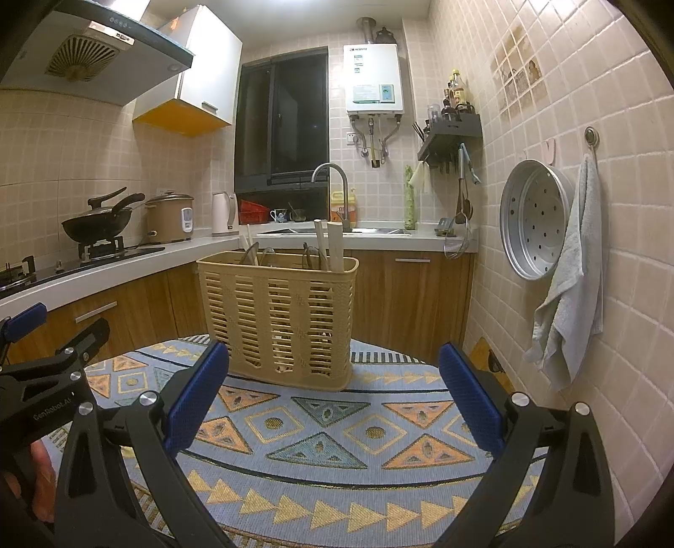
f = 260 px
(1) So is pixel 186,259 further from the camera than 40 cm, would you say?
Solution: yes
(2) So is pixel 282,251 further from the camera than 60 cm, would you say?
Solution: yes
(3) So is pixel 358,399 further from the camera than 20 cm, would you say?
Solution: yes
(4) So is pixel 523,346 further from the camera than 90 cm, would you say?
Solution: no
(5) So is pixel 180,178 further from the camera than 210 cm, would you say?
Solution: no
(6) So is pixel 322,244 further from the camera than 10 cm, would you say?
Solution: yes
